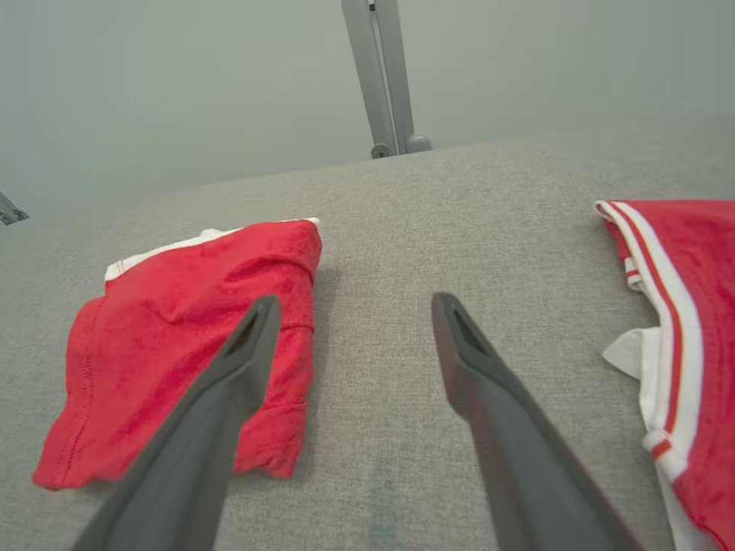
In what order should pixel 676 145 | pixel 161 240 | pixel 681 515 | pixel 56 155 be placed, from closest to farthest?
pixel 681 515 → pixel 676 145 → pixel 161 240 → pixel 56 155

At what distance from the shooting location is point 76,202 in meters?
0.887

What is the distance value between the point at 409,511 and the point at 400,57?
1.966ft

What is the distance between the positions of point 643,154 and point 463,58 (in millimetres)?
352

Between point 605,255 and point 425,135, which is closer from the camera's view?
point 605,255

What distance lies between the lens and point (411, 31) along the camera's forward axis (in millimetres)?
549

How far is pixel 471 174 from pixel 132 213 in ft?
1.224

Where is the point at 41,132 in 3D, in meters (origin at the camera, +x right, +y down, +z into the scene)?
(-0.698, -0.309, 0.747)

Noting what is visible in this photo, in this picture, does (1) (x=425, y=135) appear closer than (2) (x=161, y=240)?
No

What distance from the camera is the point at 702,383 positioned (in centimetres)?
16.2

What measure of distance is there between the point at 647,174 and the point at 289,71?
52.5 centimetres

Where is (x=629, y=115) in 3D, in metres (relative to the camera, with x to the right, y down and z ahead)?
(0.397, -0.242, 0.590)

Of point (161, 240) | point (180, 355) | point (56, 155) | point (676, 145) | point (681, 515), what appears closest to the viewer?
point (681, 515)

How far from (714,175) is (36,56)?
0.969 m

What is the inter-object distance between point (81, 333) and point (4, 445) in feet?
0.358

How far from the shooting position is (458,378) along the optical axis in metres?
0.091

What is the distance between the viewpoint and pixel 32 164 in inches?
32.10

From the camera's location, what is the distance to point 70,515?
191 mm

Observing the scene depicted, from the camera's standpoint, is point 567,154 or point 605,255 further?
point 567,154

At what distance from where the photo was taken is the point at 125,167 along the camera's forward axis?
0.788m

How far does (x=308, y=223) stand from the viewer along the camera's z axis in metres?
0.231

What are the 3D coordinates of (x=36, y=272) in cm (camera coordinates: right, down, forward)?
(-35.2, -0.4, 37.3)

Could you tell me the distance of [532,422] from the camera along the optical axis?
0.244 feet
